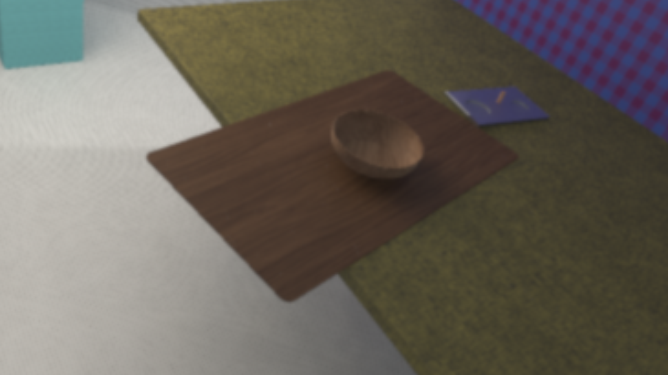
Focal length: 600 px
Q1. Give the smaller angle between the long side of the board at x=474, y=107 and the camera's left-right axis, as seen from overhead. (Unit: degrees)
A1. About 28 degrees

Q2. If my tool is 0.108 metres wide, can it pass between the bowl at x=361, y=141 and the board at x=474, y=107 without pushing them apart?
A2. Yep

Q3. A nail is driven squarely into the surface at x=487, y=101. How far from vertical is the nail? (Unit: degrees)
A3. About 3 degrees

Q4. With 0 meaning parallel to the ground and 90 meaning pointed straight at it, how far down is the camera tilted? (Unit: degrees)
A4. About 39 degrees

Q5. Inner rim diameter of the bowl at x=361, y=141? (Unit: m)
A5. About 0.146 metres

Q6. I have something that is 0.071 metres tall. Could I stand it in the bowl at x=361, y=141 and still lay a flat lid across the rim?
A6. Nope

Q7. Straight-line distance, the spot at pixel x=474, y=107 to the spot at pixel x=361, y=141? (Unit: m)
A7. About 0.309 metres

